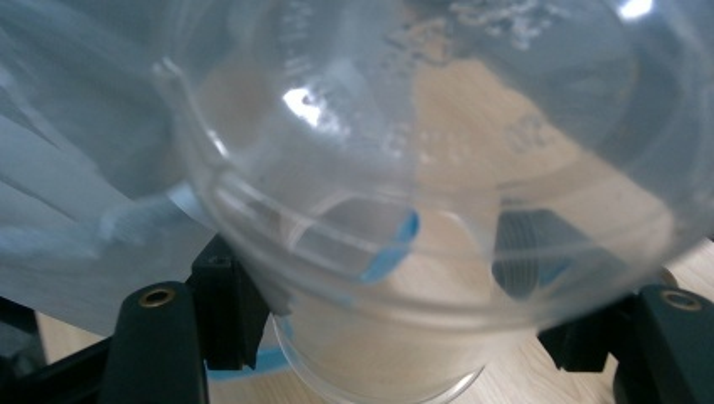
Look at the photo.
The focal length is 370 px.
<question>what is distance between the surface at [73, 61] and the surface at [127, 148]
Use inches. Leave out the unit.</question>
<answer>2.9</answer>
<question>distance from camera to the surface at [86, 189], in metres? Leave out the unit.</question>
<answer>0.241</answer>
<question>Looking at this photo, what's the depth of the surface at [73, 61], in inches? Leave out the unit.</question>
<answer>9.5</answer>
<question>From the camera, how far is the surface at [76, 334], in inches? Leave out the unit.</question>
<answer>14.2</answer>
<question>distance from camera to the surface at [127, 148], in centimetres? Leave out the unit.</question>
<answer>29.5</answer>
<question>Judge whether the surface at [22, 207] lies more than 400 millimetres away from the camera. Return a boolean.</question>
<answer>False</answer>
